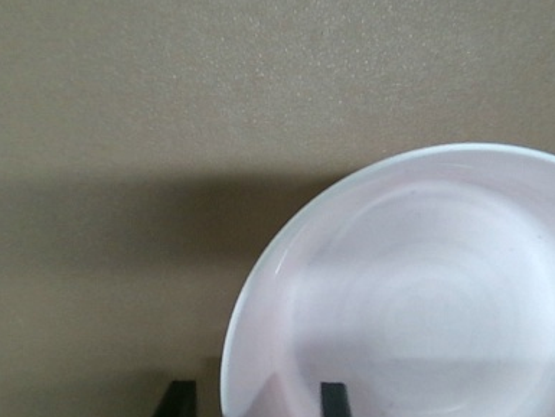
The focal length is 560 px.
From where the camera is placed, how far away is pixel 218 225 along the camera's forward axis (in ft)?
0.57

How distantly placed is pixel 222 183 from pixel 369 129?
0.157 ft

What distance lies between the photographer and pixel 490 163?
5.64 inches

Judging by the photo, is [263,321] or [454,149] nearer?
[454,149]

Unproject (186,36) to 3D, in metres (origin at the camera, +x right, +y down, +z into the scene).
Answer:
(-0.027, -0.051, 0.167)

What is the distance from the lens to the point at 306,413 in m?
0.17

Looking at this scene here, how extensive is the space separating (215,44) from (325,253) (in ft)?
0.23

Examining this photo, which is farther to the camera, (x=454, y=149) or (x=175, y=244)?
(x=175, y=244)

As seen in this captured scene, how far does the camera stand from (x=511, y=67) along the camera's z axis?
6.48 inches

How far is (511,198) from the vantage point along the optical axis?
162 mm

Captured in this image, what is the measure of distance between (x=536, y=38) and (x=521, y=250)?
64mm

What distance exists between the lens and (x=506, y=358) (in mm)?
176

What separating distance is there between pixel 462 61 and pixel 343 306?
83 millimetres

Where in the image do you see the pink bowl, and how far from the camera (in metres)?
(476, 341), 0.176 metres

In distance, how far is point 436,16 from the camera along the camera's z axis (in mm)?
163

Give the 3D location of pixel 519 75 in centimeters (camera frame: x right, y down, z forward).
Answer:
(7.3, -4.0, 16.5)

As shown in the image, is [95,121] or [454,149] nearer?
[454,149]

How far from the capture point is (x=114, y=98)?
171 millimetres
